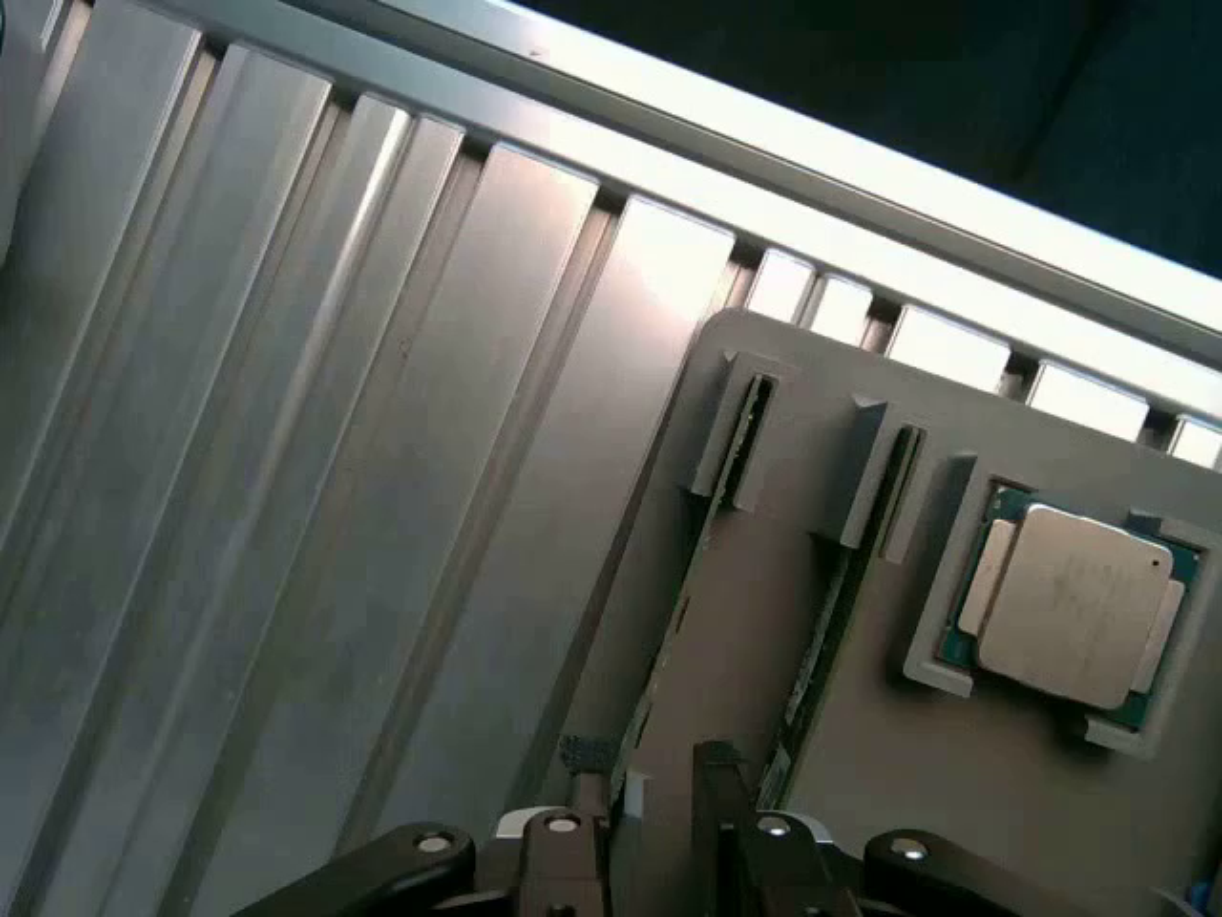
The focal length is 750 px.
(1) To grasp the square silver-lidded processor, what opening width is needed?
Solution: 1.4 inches
(2) What's the range from the camera to the square silver-lidded processor?
Solution: 6.7 inches
